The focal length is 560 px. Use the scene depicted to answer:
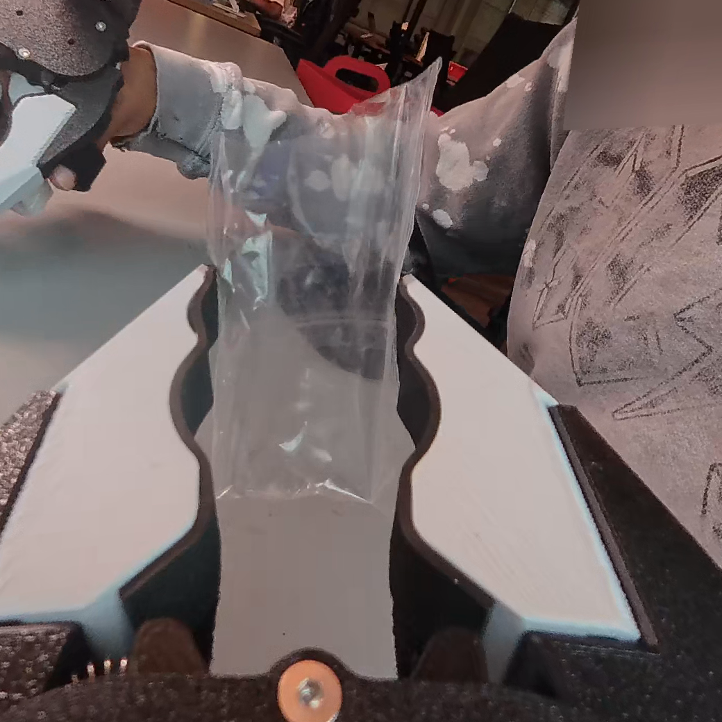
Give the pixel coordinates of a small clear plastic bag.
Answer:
[305,396]

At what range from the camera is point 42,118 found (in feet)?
0.885

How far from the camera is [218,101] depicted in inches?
14.23

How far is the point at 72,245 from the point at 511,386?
347mm

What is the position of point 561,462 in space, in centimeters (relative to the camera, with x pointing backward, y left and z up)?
(-8.6, -2.8, -1.4)

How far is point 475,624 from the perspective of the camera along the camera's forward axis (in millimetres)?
69

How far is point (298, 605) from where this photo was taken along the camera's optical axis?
8.74 inches

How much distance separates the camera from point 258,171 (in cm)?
12.1

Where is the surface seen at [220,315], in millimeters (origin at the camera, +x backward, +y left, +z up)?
(-134, 35, 12)

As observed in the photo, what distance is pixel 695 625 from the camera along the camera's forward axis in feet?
0.220

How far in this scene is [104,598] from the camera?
0.062 meters

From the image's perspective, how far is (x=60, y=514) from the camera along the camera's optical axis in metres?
0.071
